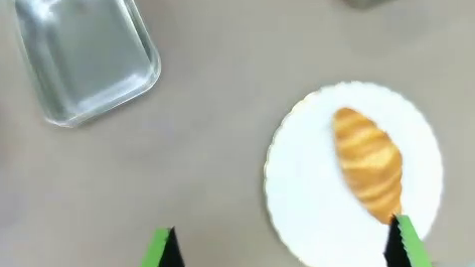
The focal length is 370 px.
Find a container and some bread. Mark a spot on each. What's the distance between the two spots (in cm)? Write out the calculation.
Container: pixel (85, 38), depth ≈ 38.0 cm
Bread: pixel (367, 162), depth ≈ 37.1 cm
Gap across the image ≈ 34.4 cm
Depth gap = 38.0 - 37.1 = 0.9 cm
Straight-line distance = √(gap across the image² + depth gap²) = √(34.4² + 0.9²) = 34.4 cm
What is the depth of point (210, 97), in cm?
39.9
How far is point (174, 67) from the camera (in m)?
0.396
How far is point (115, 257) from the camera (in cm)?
36.6
